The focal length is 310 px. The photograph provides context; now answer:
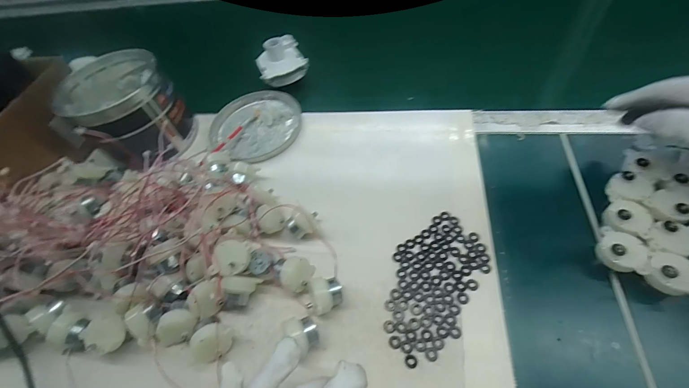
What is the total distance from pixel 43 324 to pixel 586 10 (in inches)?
41.33

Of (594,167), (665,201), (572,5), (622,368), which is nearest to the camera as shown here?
(622,368)

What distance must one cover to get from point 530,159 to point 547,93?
2.032ft

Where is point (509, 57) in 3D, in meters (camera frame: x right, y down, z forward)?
(0.465, -0.385, 0.874)

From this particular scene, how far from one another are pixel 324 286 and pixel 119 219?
20.1 cm

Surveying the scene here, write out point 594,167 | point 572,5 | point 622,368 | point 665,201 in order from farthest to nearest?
point 572,5 → point 594,167 → point 665,201 → point 622,368

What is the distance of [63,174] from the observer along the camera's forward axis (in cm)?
38.3

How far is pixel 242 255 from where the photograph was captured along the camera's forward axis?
287 mm

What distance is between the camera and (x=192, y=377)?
0.873 feet

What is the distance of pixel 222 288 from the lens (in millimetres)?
289

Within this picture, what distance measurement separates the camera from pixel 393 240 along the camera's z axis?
32.1 cm

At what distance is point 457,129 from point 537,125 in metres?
0.095

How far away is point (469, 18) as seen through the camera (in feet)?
2.959

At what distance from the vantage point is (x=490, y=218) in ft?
1.058

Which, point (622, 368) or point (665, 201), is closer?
point (622, 368)

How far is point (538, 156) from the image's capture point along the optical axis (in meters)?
0.360

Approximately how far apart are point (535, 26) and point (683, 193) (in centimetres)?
69.0

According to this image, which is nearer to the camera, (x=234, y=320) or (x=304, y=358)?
(x=304, y=358)

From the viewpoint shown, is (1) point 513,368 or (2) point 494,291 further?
(2) point 494,291

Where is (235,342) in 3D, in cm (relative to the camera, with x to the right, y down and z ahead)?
(-10.0, 13.5, 28.3)

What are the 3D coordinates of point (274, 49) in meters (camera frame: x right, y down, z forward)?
(-0.108, -0.224, 0.481)

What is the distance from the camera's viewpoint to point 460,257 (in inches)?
11.90

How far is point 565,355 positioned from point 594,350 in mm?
23
